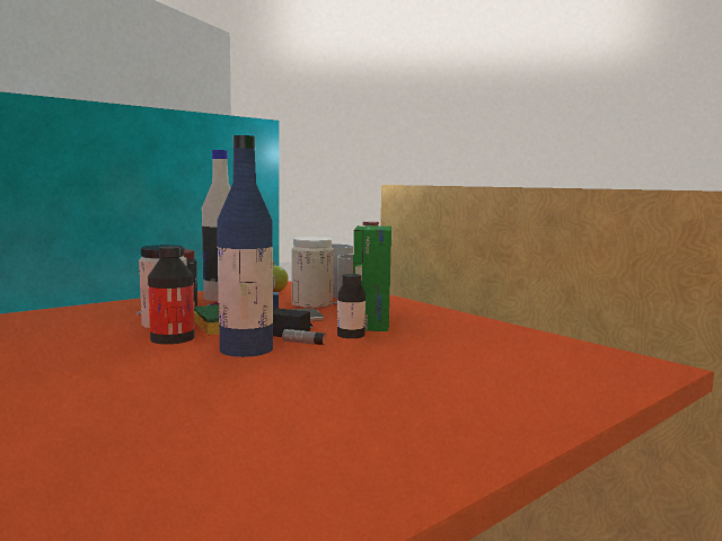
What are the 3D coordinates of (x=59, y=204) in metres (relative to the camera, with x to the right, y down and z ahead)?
(-0.657, -0.144, 1.208)

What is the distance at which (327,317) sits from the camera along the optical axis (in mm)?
1004

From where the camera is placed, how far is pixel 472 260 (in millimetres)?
1315

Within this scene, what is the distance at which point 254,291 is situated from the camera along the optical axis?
2.482ft

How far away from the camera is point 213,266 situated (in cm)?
111.0

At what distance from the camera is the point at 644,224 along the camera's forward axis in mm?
1005

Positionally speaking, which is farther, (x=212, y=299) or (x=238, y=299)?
(x=212, y=299)

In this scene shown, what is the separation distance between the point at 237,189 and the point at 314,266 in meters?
0.32

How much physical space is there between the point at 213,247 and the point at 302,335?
372 mm

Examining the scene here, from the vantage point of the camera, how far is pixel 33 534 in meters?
0.38

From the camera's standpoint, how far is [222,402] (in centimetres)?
60.6

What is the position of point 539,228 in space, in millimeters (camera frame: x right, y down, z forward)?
(377, -89, 1169)

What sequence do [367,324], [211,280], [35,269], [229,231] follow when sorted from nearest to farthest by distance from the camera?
[229,231] → [367,324] → [211,280] → [35,269]

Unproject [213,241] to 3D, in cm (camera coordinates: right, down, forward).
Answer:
(-29.3, -5.7, 110.2)

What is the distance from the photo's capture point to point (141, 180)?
51.70 inches

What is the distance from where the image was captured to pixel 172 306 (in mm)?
811

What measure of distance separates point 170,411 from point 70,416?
0.321 feet

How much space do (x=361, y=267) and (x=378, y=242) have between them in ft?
0.16

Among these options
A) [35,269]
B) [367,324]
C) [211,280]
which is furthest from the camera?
[35,269]

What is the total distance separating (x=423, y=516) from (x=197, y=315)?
615 millimetres

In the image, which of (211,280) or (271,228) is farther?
(211,280)

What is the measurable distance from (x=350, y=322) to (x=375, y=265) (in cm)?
10.4

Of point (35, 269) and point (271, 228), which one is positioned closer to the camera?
point (271, 228)
